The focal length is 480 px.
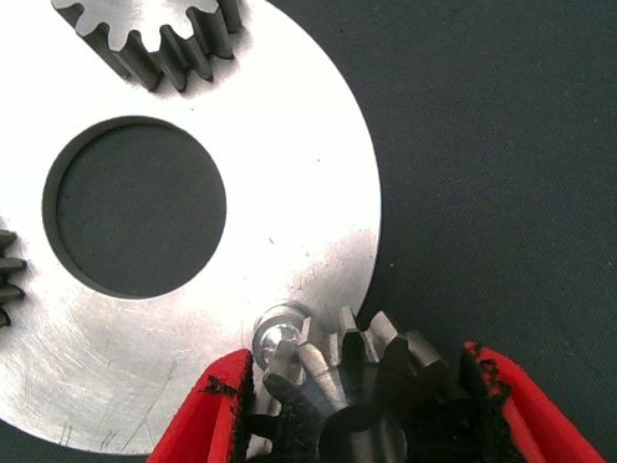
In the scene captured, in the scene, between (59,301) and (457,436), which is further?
(59,301)

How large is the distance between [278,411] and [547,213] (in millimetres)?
107

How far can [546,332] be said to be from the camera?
0.144m

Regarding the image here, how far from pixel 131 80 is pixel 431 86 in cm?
8.8

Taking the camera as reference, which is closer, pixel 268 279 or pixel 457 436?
pixel 457 436

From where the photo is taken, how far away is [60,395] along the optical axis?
0.133 m

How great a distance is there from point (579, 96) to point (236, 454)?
0.143 m

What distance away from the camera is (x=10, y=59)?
13.4 cm

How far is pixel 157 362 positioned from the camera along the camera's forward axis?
0.134m

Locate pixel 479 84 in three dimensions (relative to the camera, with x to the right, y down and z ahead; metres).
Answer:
(0.053, -0.045, 0.146)

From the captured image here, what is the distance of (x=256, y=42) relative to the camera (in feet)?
0.447

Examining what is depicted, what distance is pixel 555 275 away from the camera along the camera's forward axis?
0.475 ft

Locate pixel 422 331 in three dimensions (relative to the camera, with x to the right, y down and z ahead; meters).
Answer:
(0.034, 0.030, 0.143)

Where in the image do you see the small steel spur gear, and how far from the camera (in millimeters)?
(366,444), 83 millimeters

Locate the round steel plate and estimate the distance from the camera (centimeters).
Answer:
(286,169), 13.6 centimeters

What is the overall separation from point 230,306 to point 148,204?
39 mm

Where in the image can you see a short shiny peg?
(278, 341)

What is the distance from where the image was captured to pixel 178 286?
0.139m

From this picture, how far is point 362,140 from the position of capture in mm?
136
